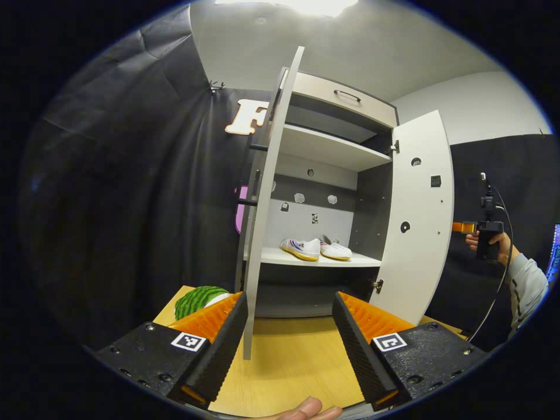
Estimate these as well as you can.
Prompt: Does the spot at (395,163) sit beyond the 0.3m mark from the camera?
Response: yes

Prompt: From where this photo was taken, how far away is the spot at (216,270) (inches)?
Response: 37.1in

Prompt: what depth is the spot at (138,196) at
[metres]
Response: 0.546m

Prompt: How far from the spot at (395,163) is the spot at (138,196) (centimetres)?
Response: 98.9cm

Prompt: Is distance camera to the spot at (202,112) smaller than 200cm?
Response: yes

